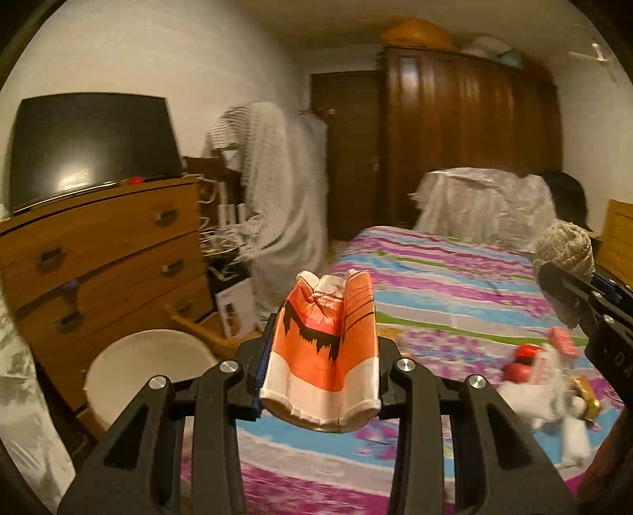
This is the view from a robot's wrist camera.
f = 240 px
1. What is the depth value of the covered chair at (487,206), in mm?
It's about 1270 millimetres away.
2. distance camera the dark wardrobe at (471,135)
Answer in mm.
That's 1541 millimetres.
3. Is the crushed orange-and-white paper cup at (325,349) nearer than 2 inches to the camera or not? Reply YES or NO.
NO
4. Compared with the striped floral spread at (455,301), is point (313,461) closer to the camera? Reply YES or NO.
YES
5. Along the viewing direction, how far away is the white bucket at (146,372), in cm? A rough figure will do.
33 centimetres.
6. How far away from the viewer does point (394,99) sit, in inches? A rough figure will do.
Estimated at 65 inches.
